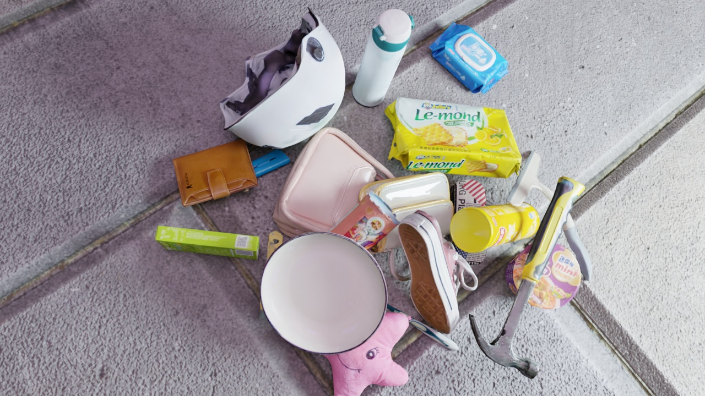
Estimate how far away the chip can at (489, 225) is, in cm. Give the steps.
Edges: (449, 230), (540, 222)
Real span parallel to the image plane ≈ 15.4 cm
Span in the image = √((540 − 449)² + (230 − 222)²) = 91 px
Focal length ≈ 510 px
Depth = focal length × real span ÷ span in the image = 510 × 15.4 ÷ 91 = 86.3 cm
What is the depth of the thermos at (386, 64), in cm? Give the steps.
Edges: (398, 9), (364, 106)
Real span parallel to the image plane ≈ 18.4 cm
Span in the image = √((398 − 364)² + (106 − 9)²) = 103 px
Depth = focal length × real span ÷ span in the image = 510 × 18.4 ÷ 103 = 91.1 cm
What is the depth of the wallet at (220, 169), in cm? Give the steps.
Edges: (177, 184), (251, 161)
Real span parallel to the image plane ≈ 13.4 cm
Span in the image = √((251 − 177)² + (184 − 161)²) = 77 px
Depth = focal length × real span ÷ span in the image = 510 × 13.4 ÷ 77 = 88.8 cm
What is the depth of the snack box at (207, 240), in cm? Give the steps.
Edges: (155, 236), (258, 248)
Real span parallel to the image plane ≈ 16.9 cm
Span in the image = √((258 − 155)² + (248 − 236)²) = 104 px
Depth = focal length × real span ÷ span in the image = 510 × 16.9 ÷ 104 = 82.9 cm
